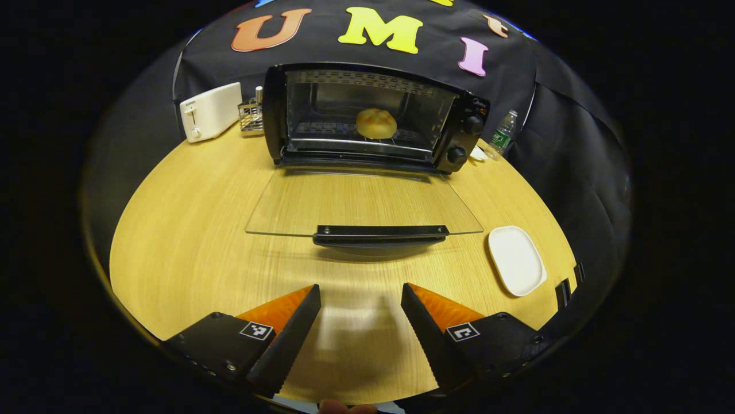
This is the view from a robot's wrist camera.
Input: how about the point at x=232, y=303, is it farther than 60mm from the camera
Output: yes
Input: Work out how far the point at x=385, y=238 is from the camera's viewpoint.
Output: From the lens, the point at x=385, y=238 is about 162mm away.
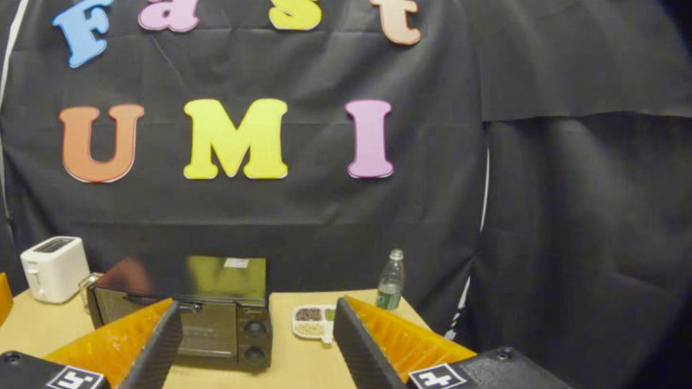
Input: how about the point at x=507, y=168, is it farther than 500mm from the camera
Output: yes
Input: Work out how far the point at x=239, y=147 is from the camera's viewpoint.
Output: From the lens, the point at x=239, y=147 is about 936mm away.
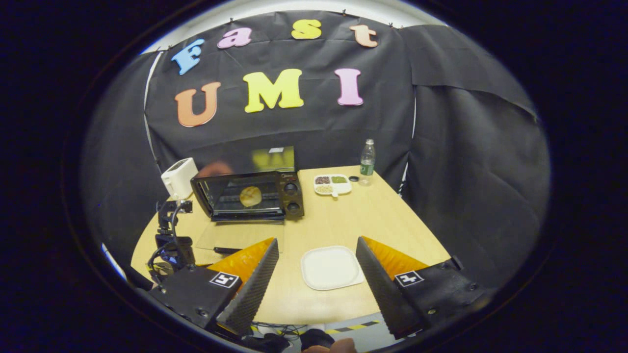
Input: how about the point at x=309, y=188, is it farther than 400mm from the camera
Output: yes
Input: Work out how far the point at x=303, y=165 is from the camera's viewpoint.
Output: From the lens, the point at x=303, y=165 is about 941mm away.
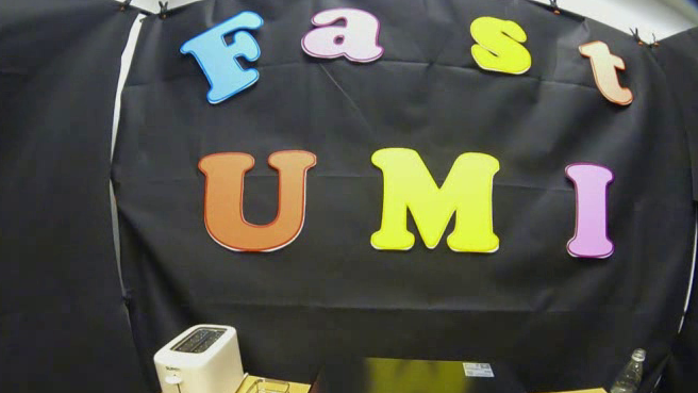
Input: how about the point at x=378, y=208, is it farther than 1800mm from the camera
Output: no
Input: Work out how far the point at x=333, y=85 is from the camera's viewpoint.
Output: From the lens, the point at x=333, y=85 is about 826mm away.
